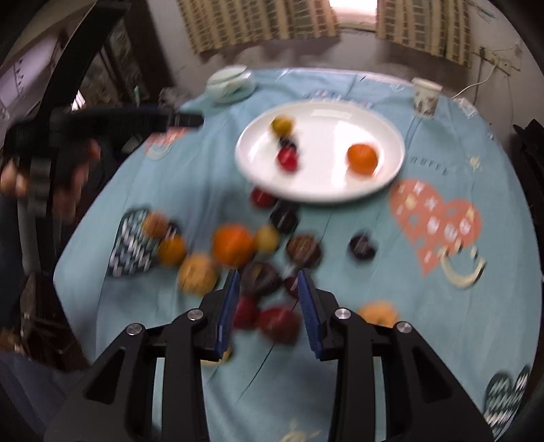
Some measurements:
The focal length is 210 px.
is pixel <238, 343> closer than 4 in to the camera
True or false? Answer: false
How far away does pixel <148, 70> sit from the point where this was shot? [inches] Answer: It's roughly 40.8 in from the lens.
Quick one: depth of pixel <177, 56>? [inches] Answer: The depth is 42.5 in.
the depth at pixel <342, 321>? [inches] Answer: Approximately 2.7 in.
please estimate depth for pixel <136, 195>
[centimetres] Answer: Maybe 34.1 cm.
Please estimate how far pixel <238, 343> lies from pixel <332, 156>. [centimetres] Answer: Somewhere around 27.6 cm.
